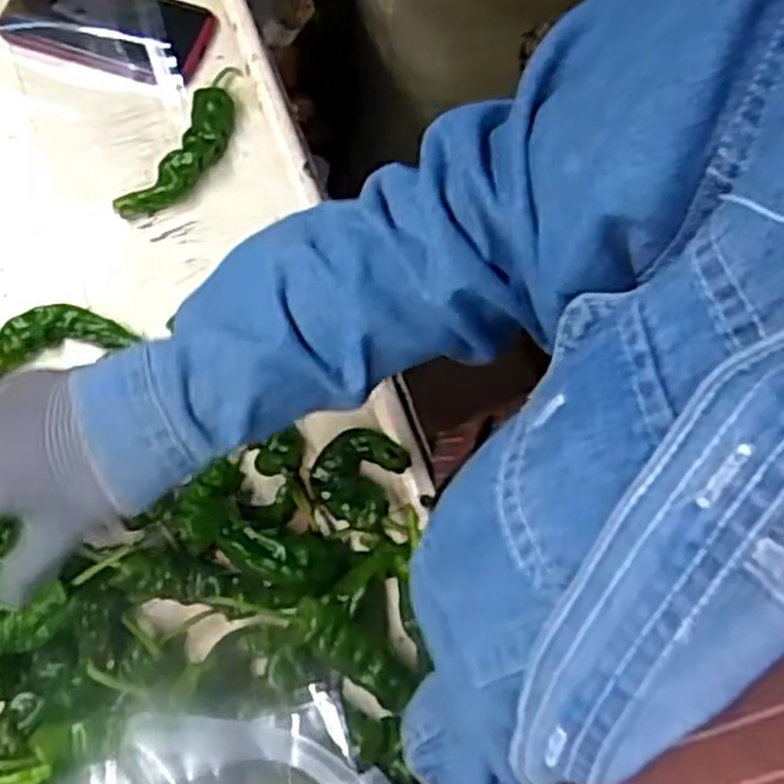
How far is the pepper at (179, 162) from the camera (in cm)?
66.2
